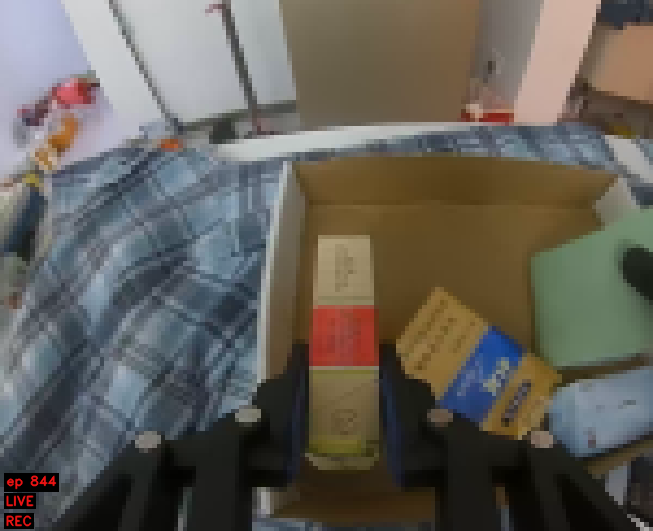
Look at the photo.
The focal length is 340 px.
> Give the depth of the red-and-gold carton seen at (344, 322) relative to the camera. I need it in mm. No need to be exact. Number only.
115
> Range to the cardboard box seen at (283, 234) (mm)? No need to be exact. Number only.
175
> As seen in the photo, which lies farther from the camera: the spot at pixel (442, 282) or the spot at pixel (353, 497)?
spot at pixel (442, 282)
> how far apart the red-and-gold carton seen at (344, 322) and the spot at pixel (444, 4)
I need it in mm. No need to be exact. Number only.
899
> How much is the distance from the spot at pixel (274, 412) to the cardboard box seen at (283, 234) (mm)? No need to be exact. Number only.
108
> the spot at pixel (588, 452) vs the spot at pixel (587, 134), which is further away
spot at pixel (587, 134)
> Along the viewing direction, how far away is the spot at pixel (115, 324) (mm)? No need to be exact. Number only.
172
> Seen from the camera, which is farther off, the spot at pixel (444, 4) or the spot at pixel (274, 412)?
spot at pixel (444, 4)
